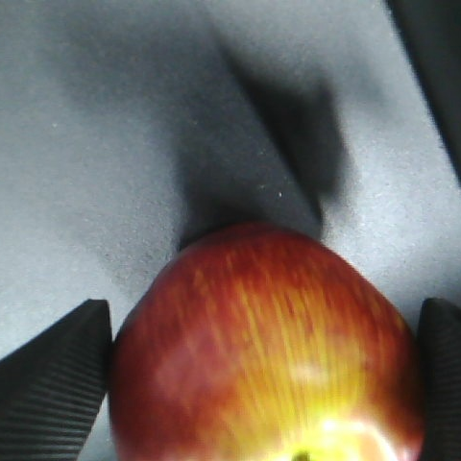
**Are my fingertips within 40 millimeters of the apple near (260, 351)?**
yes

